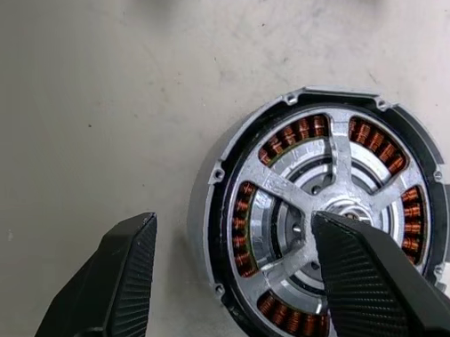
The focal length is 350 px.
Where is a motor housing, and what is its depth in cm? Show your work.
Pixel: (298, 204)
Edges: (220, 299), (428, 135)
Size in pixels = sqrt((428 - 220)^2 + (299 - 135)^2) = 265 px
Actual size ≈ 9.1 cm
Depth = focal length * actual size / size in pixels = 350 * 9.1 / 265 = 12.0 cm
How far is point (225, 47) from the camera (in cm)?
13.4
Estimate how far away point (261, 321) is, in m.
0.110
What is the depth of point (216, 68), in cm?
13.3
